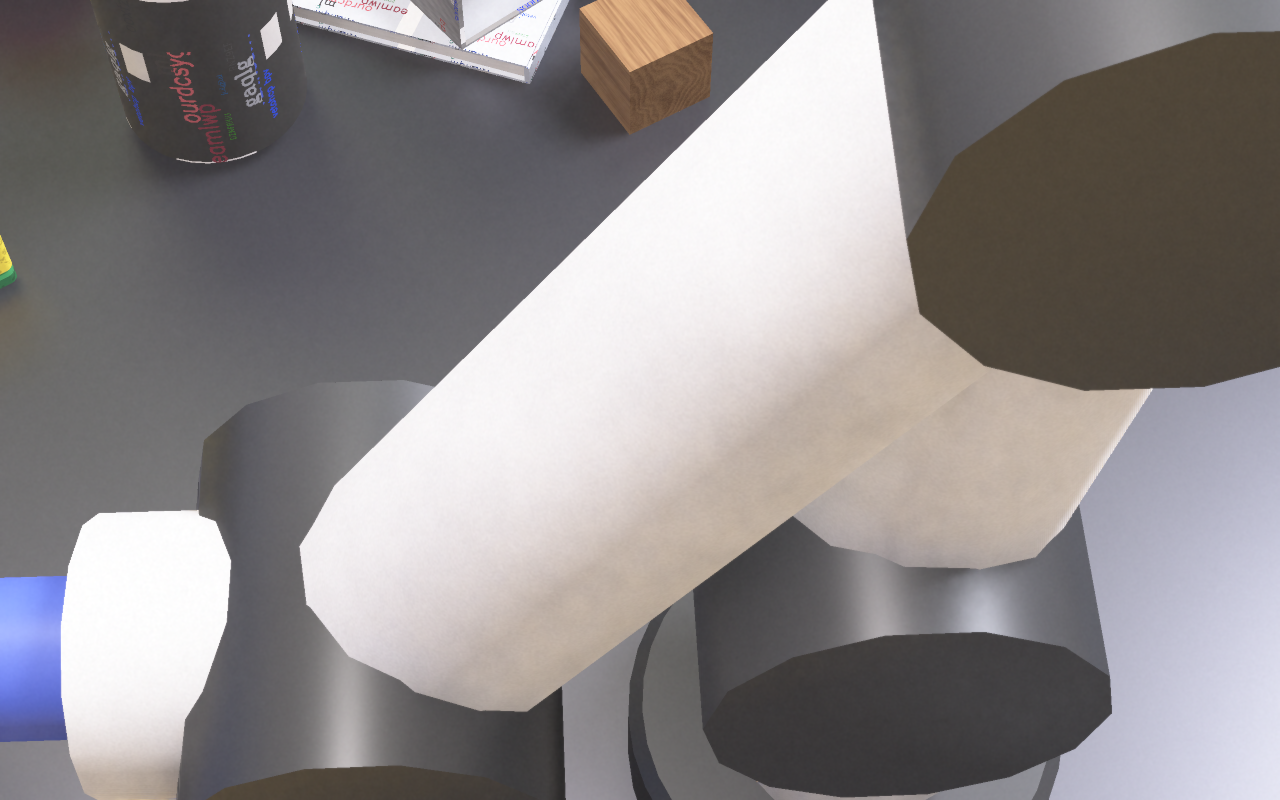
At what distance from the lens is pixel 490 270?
73.2 cm

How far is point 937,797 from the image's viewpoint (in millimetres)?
595

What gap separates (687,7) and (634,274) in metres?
0.357

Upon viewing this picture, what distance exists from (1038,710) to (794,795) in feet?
0.366

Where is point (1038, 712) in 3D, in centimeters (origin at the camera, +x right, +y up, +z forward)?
(9.2, -7.2, 49.4)

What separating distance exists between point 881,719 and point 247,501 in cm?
16.2

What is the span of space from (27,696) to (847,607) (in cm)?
20.8

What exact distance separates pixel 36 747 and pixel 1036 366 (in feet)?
1.260

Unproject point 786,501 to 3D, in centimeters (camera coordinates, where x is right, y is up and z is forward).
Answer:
(2.9, -2.0, 43.1)

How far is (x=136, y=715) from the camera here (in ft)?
1.681

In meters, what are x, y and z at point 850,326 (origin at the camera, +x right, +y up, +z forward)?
(0.038, 0.013, 0.383)

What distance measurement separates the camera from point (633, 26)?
0.745 meters

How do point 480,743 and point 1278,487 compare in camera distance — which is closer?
point 480,743

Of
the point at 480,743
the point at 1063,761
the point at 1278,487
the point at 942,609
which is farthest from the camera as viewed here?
the point at 1278,487

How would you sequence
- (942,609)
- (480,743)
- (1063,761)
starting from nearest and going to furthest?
(942,609), (480,743), (1063,761)

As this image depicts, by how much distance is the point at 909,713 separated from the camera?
491 mm

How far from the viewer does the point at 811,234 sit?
37.7cm

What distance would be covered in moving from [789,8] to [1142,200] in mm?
482

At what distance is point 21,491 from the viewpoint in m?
0.685

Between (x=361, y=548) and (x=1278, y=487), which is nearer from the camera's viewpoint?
(x=361, y=548)

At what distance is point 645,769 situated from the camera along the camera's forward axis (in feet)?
1.974

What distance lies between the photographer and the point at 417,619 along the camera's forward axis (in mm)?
477

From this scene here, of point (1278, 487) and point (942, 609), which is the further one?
point (1278, 487)
